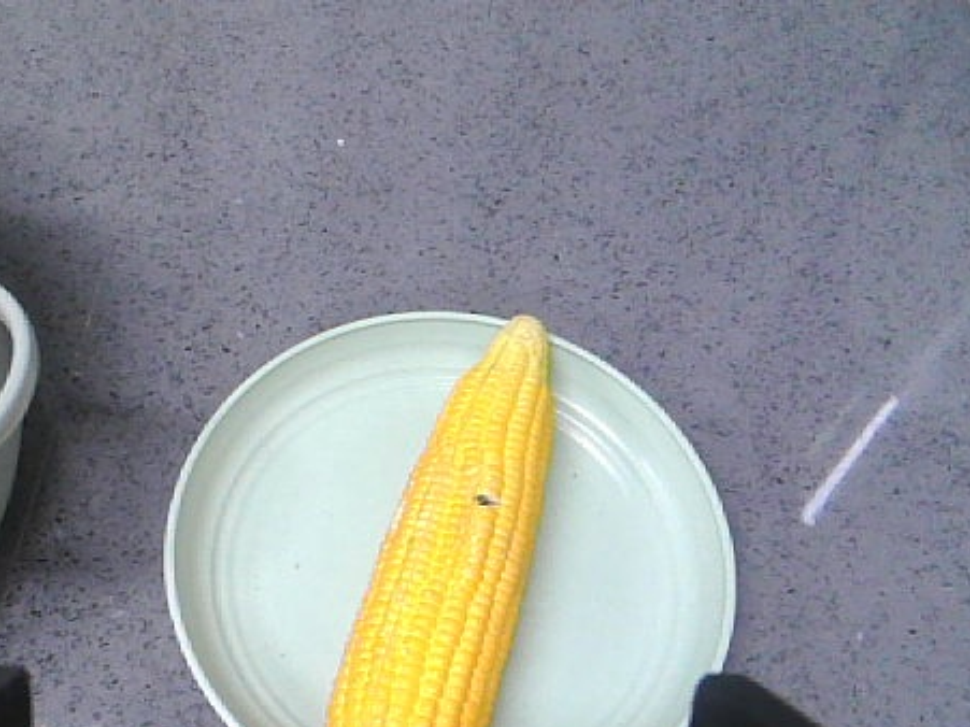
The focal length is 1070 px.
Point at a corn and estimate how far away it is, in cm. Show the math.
Position in the image: (418, 682)
Edge pixels: (390, 530), (525, 575)
Size in the image = √((525 − 390)² + (575 − 530)²) = 142 px
Physical size ≈ 4.6 cm
Depth = focal length × physical size ÷ size in the image = 1070 × 4.6 ÷ 142 = 34.7 cm
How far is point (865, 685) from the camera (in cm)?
38.0
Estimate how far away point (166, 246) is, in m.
0.464
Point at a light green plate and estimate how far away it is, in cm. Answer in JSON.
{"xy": [293, 474], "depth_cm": 39.8}
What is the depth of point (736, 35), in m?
0.546
